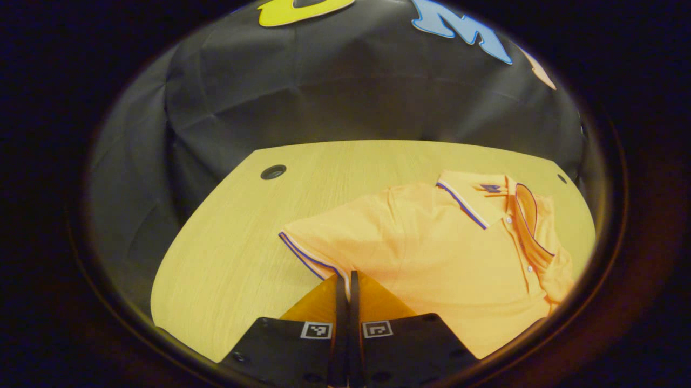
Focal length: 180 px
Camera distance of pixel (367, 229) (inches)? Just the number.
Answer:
7.4
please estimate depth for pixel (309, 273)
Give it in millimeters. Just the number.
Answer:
172
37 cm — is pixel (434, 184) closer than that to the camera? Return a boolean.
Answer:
true
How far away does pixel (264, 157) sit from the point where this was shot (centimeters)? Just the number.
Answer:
41.1
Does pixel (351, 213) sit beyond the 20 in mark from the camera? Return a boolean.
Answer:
false
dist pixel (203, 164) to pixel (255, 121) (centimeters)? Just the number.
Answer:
32.5
